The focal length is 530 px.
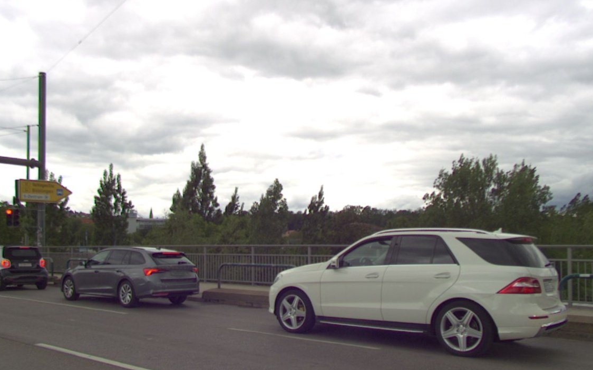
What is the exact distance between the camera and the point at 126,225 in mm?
36503

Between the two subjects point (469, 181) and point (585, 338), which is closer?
point (585, 338)

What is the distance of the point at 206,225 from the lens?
31524 mm

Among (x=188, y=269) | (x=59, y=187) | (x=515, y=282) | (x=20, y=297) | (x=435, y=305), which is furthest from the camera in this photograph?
(x=59, y=187)

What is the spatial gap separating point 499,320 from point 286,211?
23217mm

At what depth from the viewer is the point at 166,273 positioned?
12.2 metres

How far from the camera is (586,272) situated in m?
9.14

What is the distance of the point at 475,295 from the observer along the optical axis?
7047mm

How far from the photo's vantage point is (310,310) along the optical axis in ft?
28.6

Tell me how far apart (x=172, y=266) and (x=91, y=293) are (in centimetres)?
267

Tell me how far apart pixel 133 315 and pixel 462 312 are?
6899 mm

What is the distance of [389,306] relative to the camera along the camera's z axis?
7.77 m

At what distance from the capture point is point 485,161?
72087 millimetres

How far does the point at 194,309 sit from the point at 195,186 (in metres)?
23.8

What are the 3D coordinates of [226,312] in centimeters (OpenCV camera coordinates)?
(-160, 284, 1176)

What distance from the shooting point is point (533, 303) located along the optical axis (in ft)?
22.3

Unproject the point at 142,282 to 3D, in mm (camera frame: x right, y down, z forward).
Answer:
(-3650, 2240, 12038)

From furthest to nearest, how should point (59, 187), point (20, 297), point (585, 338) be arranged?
point (59, 187), point (20, 297), point (585, 338)

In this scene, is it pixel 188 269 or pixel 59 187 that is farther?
pixel 59 187

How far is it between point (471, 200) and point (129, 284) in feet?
226

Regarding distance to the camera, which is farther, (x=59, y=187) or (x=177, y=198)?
(x=177, y=198)

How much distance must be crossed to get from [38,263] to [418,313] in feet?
48.6

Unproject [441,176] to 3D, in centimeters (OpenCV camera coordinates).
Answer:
(2054, -113, 7721)
